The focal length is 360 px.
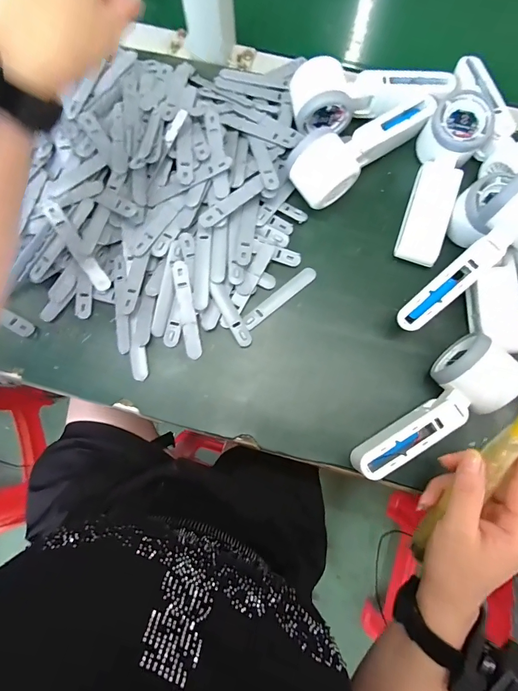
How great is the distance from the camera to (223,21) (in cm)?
38.2

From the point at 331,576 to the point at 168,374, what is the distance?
0.896m

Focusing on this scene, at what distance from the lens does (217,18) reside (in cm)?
37.4

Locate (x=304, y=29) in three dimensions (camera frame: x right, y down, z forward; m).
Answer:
(0.073, -0.506, 0.570)

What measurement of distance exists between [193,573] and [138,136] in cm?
39.3

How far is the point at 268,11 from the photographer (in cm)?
54.4

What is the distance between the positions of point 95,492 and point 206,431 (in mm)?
236

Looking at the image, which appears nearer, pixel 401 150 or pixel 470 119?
pixel 470 119

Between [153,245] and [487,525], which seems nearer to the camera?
[487,525]

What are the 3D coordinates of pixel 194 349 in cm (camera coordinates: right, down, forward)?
(-6.3, 0.3, 34.8)

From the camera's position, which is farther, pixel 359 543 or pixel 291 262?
pixel 359 543

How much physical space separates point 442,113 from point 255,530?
0.488 meters

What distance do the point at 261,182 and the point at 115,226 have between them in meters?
0.152

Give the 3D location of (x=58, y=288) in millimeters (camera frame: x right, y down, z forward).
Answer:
(-199, -56, 351)

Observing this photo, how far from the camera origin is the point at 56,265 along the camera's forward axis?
0.353 meters

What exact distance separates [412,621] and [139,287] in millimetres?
367

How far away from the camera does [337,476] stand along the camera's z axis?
1.035 metres

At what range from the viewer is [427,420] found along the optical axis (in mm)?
300

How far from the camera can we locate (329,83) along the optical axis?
37.1cm

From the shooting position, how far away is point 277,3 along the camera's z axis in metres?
0.542

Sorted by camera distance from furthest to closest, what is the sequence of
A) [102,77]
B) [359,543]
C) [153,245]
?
[359,543] > [102,77] > [153,245]

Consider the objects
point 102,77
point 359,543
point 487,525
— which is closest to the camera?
point 487,525

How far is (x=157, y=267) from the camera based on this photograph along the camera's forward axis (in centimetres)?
35.0
